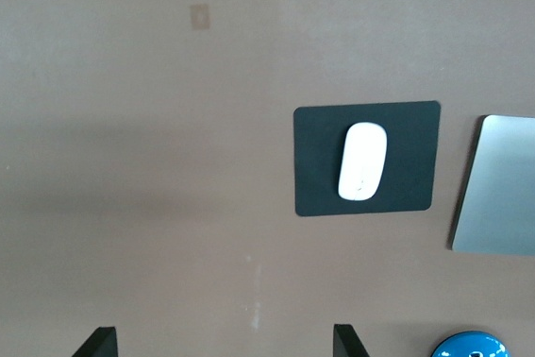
Question: Work out where to send the fingers, relative to themselves, to reach the white mouse. Report lengths in cm.
Answer: Right 17.0cm, up 9.7cm and forward 35.2cm

